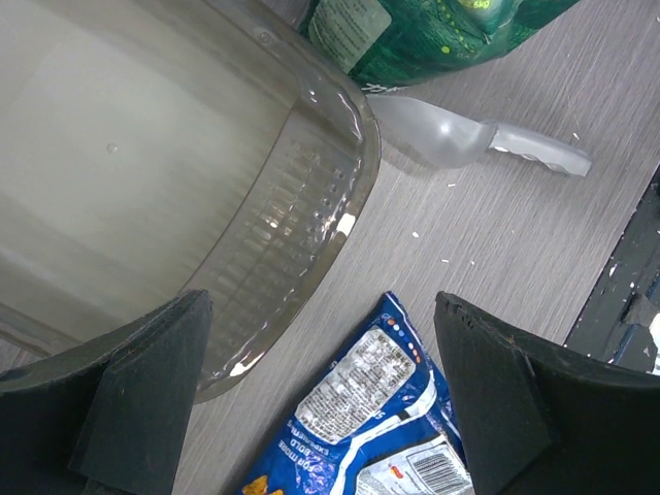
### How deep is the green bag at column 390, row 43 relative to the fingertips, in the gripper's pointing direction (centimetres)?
19.3 cm.

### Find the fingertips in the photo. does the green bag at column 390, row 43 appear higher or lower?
In the photo, the green bag at column 390, row 43 appears higher than the fingertips.

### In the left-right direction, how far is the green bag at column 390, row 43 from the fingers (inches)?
Approximately 1.7 in to the right.

